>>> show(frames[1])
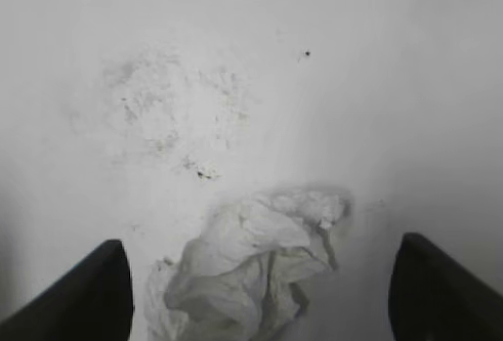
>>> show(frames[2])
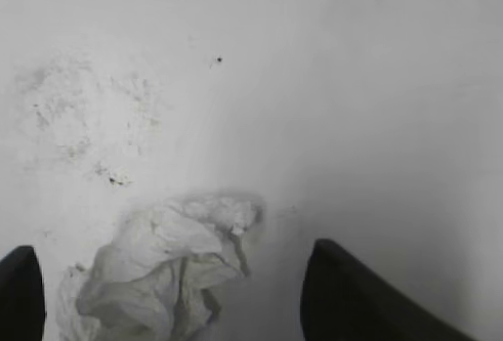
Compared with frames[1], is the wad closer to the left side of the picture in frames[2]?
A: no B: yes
B
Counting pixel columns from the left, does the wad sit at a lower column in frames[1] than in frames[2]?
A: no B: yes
A
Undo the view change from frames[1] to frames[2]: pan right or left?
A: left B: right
A
